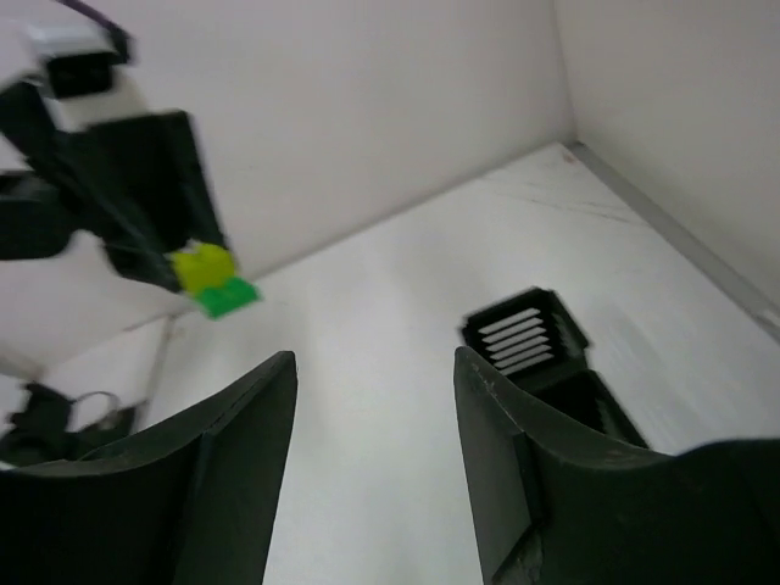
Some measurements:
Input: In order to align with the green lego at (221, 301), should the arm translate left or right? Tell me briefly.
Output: It's left for the green lego at (221, 301).
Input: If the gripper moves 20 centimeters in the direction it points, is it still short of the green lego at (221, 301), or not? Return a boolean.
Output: false
